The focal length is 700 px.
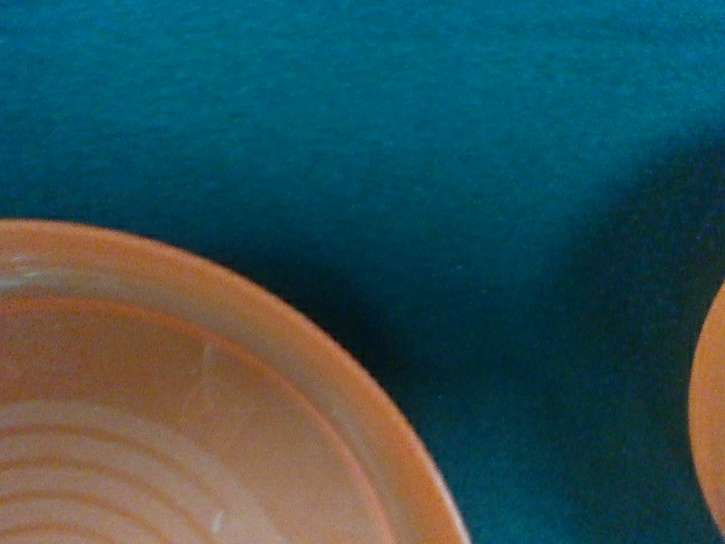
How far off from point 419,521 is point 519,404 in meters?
0.03

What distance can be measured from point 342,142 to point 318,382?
0.170 feet

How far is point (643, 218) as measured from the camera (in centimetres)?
15.2

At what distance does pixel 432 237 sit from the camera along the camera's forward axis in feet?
0.50

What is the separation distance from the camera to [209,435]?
0.15 m

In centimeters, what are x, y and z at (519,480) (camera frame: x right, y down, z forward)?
(3.4, 4.5, 15.2)

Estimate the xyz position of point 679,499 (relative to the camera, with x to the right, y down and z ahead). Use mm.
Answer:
(67, 48, 151)

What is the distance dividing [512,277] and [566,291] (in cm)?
1.2

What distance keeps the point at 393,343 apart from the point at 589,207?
51mm

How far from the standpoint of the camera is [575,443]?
0.498ft

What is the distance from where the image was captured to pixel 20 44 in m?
0.15

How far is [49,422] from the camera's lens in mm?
152

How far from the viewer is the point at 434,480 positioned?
13.0 centimetres

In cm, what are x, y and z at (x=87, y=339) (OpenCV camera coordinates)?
(-5.9, 1.4, 15.2)

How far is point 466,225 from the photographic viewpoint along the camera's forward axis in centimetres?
15.2

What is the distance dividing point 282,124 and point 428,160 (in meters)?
0.03

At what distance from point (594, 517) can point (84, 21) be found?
6.02 inches

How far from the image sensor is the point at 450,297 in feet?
0.50
